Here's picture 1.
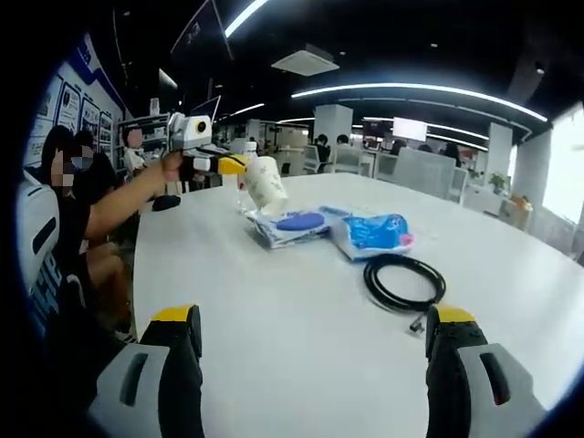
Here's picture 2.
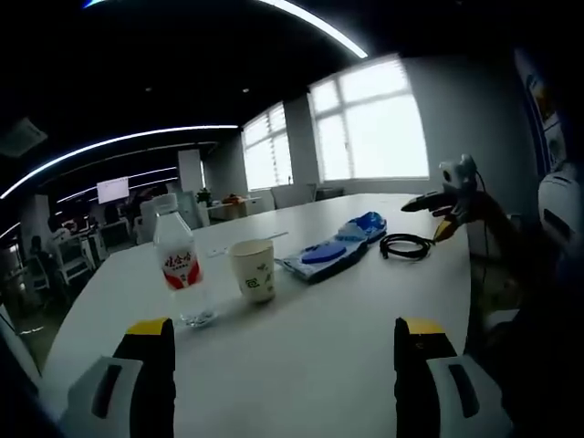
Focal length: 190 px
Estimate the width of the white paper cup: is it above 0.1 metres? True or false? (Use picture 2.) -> False.
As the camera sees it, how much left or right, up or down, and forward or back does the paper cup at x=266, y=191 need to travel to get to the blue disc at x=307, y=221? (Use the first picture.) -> Right by 0.066 metres, down by 0.049 metres and forward by 0.102 metres.
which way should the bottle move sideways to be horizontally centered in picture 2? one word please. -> Right.
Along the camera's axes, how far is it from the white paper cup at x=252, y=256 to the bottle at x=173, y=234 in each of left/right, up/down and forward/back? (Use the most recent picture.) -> Left by 0.079 metres, up by 0.027 metres and back by 0.054 metres.
